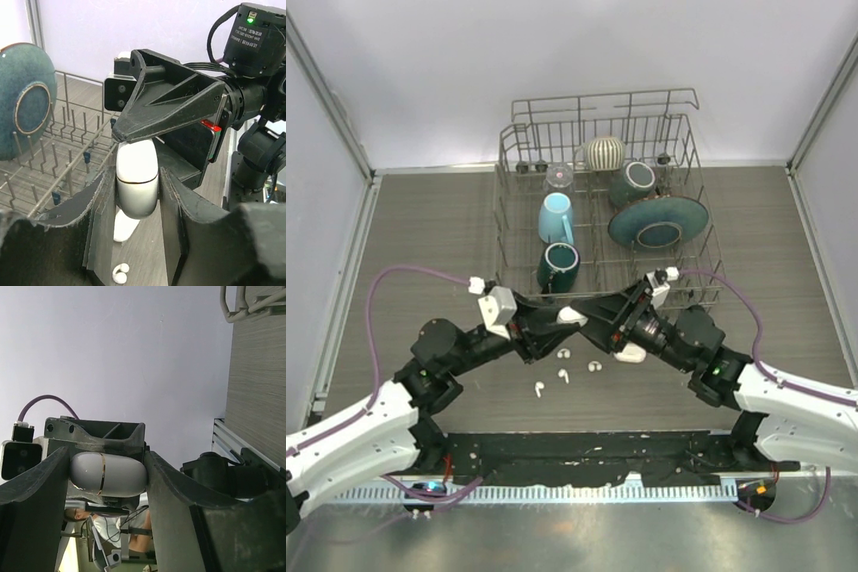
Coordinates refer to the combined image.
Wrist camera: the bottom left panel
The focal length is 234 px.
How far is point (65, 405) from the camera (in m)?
0.74
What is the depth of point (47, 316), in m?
0.67
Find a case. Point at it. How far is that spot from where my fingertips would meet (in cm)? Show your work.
Where the fingertips would meet: at (107, 457), depth ~ 14.9 cm
Case: at (108, 473), depth ~ 12.4 cm
Forward = object depth - fingertip depth = 12.4 - 14.9 = -2.5 cm
Right of the fingertips ~ 0.1 cm
Down from the fingertips ~ 0.6 cm
Straight-line distance = sqrt(forward**2 + right**2 + down**2) = sqrt((-2.5)**2 + 0.1**2 + 0.6**2) = 2.6 cm
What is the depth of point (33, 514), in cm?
7.2
